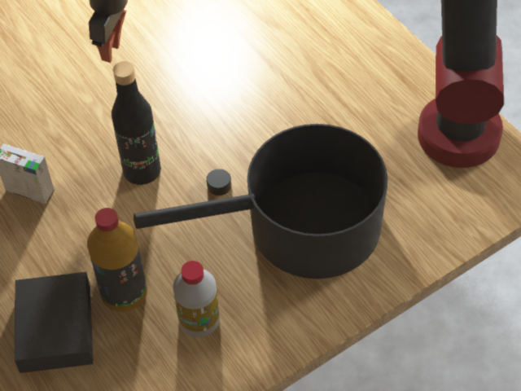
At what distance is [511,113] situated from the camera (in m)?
3.03

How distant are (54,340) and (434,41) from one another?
1.89 meters

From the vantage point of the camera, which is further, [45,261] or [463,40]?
[45,261]

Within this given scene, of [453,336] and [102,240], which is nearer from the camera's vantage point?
[102,240]

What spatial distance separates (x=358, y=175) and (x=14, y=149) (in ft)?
1.70

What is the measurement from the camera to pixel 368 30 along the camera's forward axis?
195.8 centimetres

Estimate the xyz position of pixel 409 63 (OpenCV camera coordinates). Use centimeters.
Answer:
(24.7, -21.9, 191.0)

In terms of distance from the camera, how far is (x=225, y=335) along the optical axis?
161.6cm

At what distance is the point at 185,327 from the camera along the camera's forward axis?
1604mm

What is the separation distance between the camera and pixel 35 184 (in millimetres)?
1724

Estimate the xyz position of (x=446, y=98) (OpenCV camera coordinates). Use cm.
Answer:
(27.0, -14.0, 166.6)

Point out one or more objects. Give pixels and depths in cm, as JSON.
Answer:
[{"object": "box", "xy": [25, 173], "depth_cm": 171.1}, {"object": "bottle", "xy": [134, 129], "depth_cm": 166.9}]

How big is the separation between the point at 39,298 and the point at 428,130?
64.3 cm

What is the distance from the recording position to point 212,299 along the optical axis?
1.56 meters

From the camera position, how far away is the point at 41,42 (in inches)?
77.29

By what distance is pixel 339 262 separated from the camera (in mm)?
1639

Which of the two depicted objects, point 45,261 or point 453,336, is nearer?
point 45,261

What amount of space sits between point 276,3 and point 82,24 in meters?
0.34
